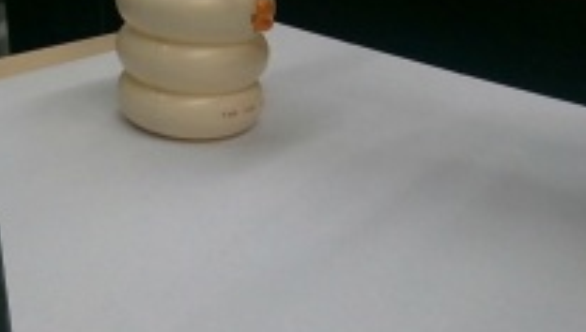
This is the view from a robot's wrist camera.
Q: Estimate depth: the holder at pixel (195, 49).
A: 373 millimetres.
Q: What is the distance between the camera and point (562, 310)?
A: 296 millimetres.
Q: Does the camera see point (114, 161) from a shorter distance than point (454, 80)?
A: Yes.
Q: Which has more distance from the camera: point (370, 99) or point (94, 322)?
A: Point (370, 99).
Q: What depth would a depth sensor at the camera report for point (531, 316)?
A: 288 millimetres.
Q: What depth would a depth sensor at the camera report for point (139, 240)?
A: 296 millimetres.
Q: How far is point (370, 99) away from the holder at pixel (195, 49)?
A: 194 millimetres.
